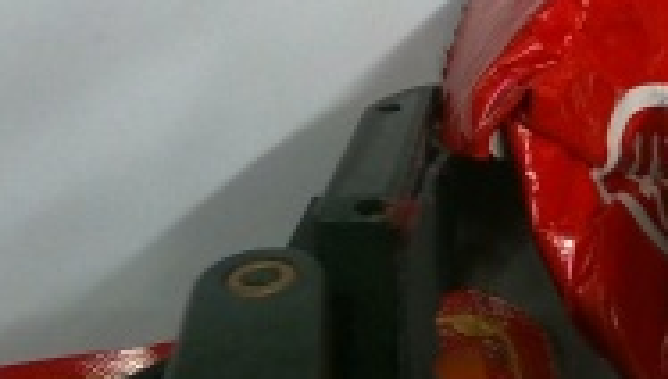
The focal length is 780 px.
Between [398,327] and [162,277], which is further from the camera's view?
[162,277]

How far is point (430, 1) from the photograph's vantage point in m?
0.12

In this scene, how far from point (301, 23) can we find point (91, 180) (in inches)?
1.40

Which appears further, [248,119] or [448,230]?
[248,119]

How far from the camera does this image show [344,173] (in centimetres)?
7.8

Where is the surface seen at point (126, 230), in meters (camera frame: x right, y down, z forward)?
(-0.025, 0.005, 0.107)

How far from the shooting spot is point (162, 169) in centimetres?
10.9

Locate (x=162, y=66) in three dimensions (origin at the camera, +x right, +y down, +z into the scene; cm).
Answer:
(-2.3, -1.7, 11.3)

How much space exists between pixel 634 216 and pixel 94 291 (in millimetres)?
66

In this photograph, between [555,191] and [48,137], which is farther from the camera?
[48,137]

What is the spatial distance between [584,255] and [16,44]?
79 mm

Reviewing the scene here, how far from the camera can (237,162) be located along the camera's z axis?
0.360ft

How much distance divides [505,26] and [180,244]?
0.05 m

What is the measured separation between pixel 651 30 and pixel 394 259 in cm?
4.7

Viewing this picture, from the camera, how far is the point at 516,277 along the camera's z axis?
0.11m

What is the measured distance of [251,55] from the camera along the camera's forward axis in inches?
4.49

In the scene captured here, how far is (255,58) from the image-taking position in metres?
0.11

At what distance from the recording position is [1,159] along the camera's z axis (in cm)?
10.8

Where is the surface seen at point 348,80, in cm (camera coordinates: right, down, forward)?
(0.2, -1.6, 11.4)

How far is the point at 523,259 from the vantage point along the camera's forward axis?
0.10 m
